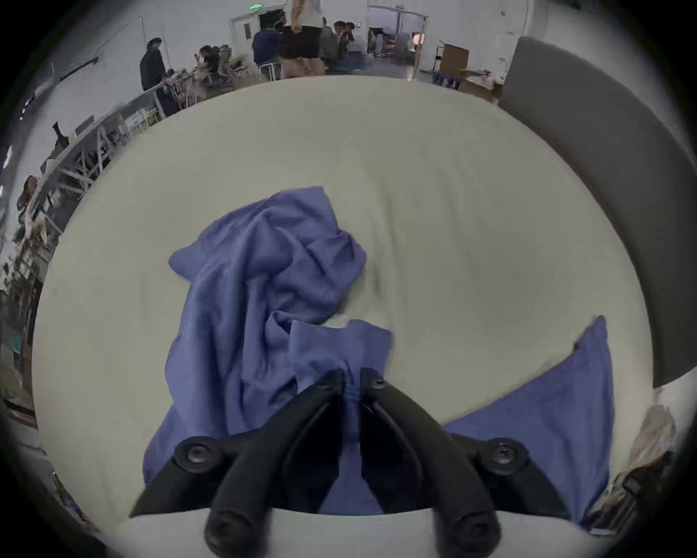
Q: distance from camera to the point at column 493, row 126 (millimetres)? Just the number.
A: 473
